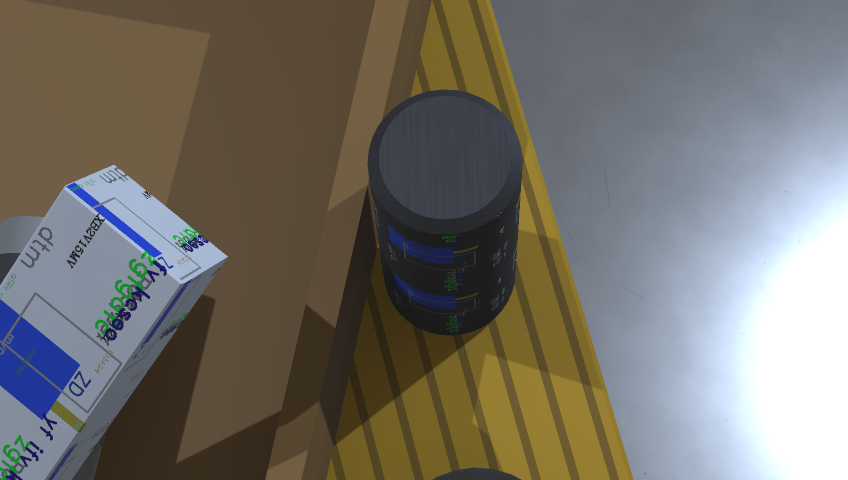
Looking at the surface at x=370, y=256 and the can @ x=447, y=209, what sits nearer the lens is the can @ x=447, y=209.
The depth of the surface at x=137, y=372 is 0.655 m.
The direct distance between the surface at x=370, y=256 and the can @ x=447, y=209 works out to 0.124 m.
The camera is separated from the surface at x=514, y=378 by 0.774 m.
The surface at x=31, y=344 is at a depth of 0.638 m.
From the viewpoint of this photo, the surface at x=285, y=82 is 0.813 m away.
